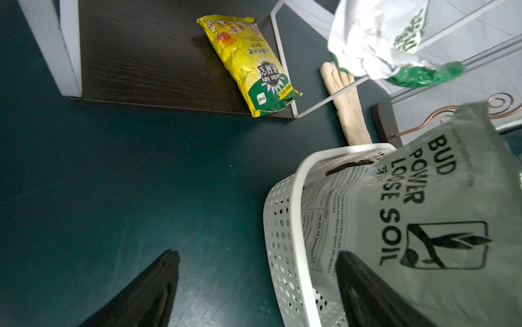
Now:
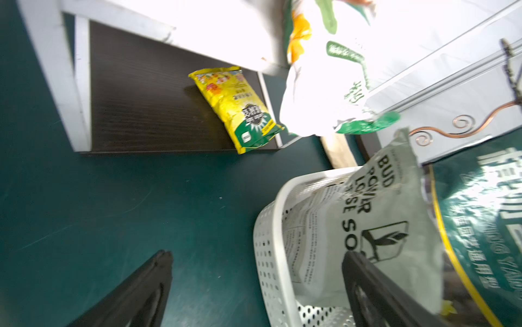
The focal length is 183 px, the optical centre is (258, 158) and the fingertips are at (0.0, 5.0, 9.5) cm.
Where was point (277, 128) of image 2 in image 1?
[295, 93]
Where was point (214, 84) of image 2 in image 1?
[226, 33]
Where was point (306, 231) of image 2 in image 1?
[328, 215]
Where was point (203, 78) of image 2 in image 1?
[213, 26]
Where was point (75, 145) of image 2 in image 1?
[62, 87]
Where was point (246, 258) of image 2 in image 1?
[255, 233]
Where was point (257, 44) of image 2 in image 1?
out of view
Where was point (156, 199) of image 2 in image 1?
[159, 160]
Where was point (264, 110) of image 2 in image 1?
[281, 71]
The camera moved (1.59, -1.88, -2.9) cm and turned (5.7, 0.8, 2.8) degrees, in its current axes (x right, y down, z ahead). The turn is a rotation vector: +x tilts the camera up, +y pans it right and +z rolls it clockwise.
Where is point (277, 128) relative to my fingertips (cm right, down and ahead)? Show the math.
Match in image 1: (295, 93)
Lens distortion: small, but non-square pixels can throw off triangulation
Estimated depth ≈ 32.6 cm
Right of the camera ≈ 3.4 cm
Down from the camera ≈ -5.1 cm
From the fingertips = (right, down, depth) - fingertips = (3.4, -5.1, 32.6) - (0.0, 5.0, 9.5) = (3.4, -10.1, 23.1) cm
Is that point where the fingertips would close? no
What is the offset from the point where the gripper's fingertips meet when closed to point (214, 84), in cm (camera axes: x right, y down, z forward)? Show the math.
Match in image 1: (226, 33)
Lens distortion: small, but non-square pixels can throw off triangulation
Estimated depth ≈ 27.6 cm
Right of the camera ≈ -6.7 cm
Down from the camera ≈ -10.5 cm
From the fingertips = (right, down, depth) - fingertips = (-6.7, -10.5, 27.6) - (0.0, 5.0, 9.5) = (-6.7, -15.5, 18.1) cm
Is that point where the fingertips would close? no
